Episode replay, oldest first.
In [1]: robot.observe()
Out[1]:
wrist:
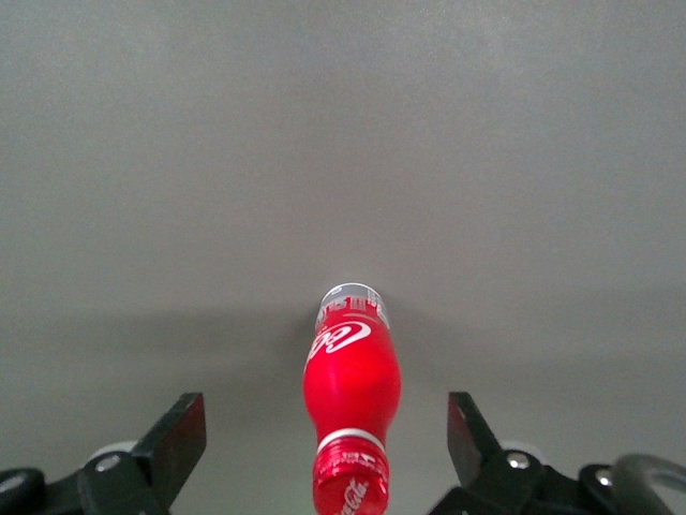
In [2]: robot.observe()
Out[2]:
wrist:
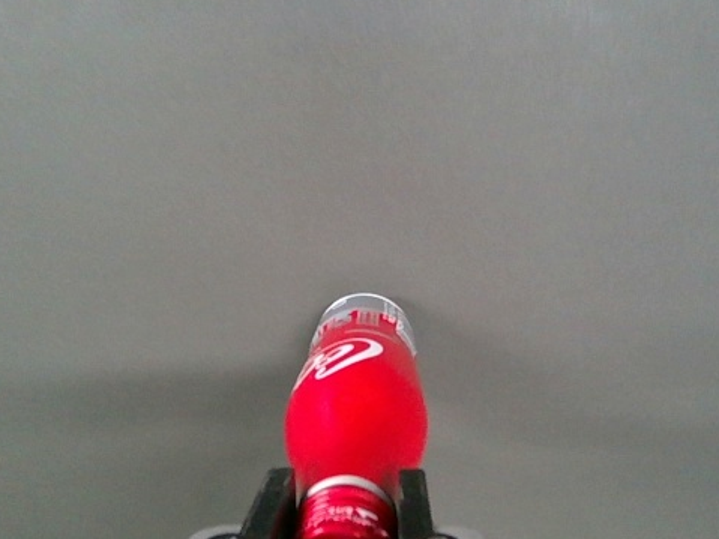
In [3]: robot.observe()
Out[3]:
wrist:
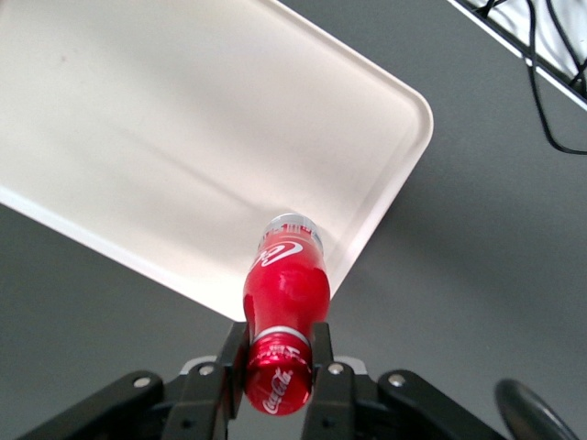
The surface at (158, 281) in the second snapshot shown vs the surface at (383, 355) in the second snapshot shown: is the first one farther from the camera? Yes.
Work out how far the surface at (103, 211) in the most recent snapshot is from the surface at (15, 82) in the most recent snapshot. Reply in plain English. I get 4.9 inches.
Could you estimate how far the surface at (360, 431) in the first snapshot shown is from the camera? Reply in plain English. I'd say 6.3 inches.
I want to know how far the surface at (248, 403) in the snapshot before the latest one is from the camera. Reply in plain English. That's 13.4 inches.
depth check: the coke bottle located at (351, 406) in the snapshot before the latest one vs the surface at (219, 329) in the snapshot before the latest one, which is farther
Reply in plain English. The surface at (219, 329) in the snapshot before the latest one lies farther out.
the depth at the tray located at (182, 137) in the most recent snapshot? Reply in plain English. It's roughly 12.1 inches from the lens.
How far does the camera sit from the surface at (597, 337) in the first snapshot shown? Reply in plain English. The depth is 12.9 inches.
